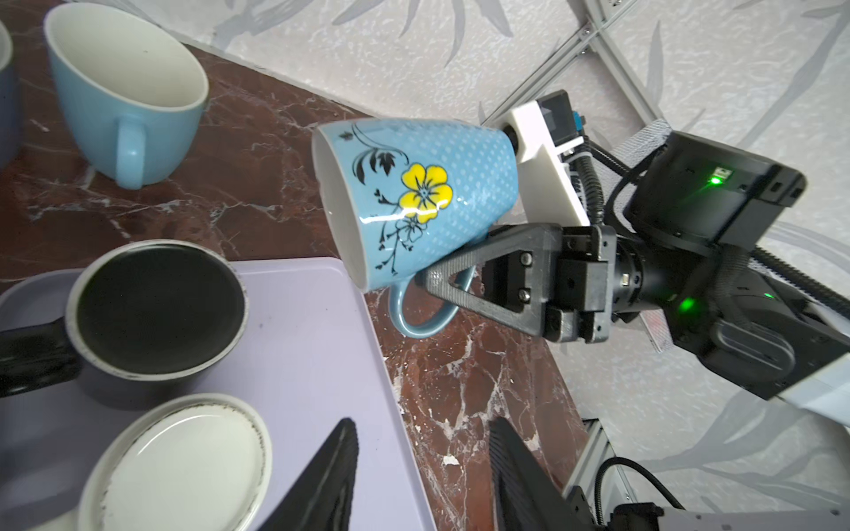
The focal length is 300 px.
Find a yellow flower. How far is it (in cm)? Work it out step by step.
Position in the image: (423, 202)
Edges: (422, 223), (429, 166)
Size in the image = sqrt((429 - 422)**2 + (223 - 166)**2) = 57 px
Actual size ~ 2.5 cm
Distance = focal length * actual size / size in the image = 300 * 2.5 / 57 = 13.2 cm
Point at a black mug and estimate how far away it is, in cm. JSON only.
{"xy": [156, 307], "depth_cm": 16.7}
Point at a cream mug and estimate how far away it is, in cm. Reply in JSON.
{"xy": [184, 464], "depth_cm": 15.8}
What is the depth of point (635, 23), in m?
0.605
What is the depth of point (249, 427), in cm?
18.3
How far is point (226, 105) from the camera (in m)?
0.368
